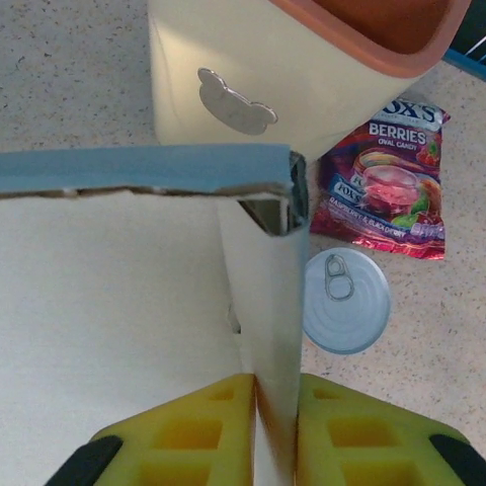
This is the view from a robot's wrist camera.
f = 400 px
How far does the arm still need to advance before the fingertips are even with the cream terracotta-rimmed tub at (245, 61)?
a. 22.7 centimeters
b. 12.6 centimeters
b
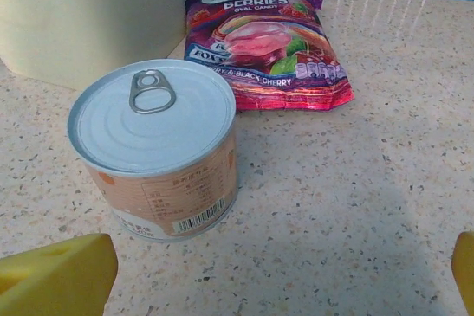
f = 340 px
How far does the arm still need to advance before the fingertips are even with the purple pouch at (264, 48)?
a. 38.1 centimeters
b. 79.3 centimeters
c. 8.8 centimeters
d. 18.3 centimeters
d
